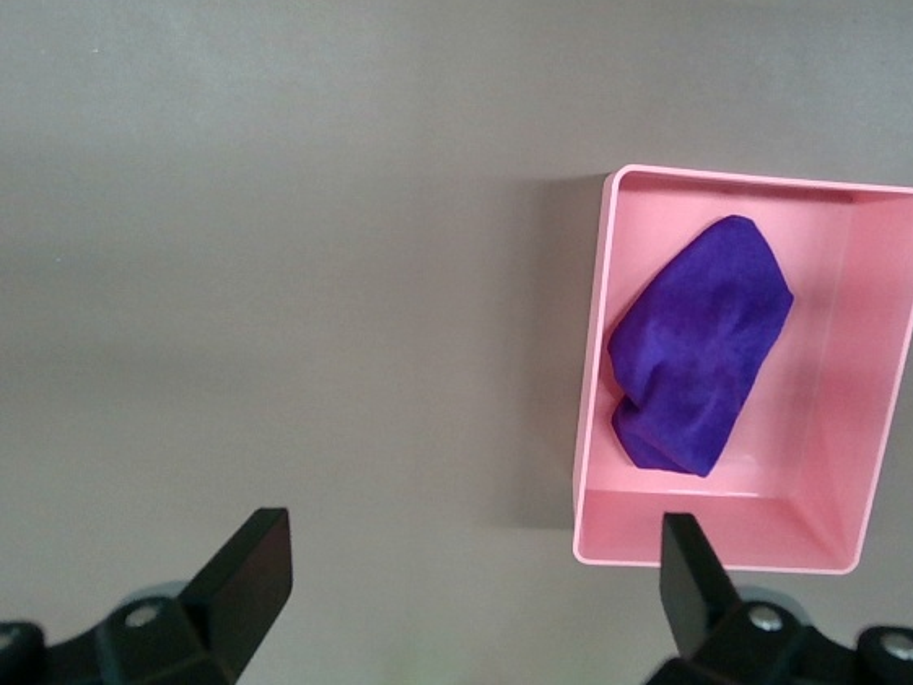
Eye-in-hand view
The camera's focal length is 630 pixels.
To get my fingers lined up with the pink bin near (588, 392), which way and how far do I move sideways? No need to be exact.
The lateral offset of the pink bin near (588, 392) from the gripper fingertips is 0.07 meters right.
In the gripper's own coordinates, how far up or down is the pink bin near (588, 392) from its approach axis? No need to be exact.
The TCP, moving up or down in the gripper frame to center on the pink bin near (588, 392), needs to go 0.06 meters down.
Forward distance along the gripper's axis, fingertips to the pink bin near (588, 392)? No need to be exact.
Projected onto the approach axis, the distance from the fingertips to the pink bin near (588, 392) comes to 0.34 meters.
